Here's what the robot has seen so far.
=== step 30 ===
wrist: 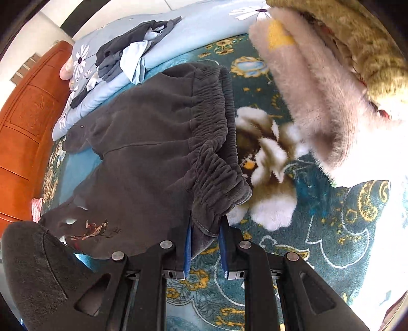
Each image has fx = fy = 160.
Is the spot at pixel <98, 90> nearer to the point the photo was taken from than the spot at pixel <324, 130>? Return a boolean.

false

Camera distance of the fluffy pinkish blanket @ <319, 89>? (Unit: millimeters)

68 mm

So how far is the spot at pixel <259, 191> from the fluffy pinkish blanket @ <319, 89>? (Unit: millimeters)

119 mm

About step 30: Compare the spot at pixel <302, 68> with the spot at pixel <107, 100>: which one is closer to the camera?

the spot at pixel <302, 68>

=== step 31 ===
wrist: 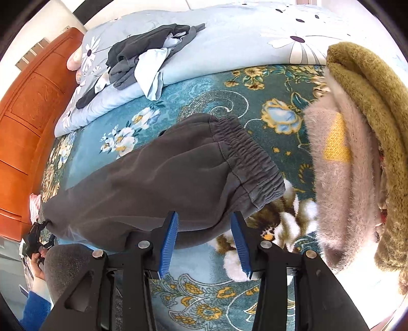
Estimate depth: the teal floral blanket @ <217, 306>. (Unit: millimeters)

173 mm

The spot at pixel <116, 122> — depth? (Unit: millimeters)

412 mm

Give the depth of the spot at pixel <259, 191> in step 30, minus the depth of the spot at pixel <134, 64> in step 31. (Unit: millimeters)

-178 mm

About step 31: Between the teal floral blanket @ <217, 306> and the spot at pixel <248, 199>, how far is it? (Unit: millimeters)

172 mm

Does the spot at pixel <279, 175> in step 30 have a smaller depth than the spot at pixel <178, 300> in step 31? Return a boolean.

true

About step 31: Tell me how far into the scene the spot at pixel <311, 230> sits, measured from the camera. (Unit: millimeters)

169 mm

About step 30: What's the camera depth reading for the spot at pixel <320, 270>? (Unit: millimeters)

108 mm

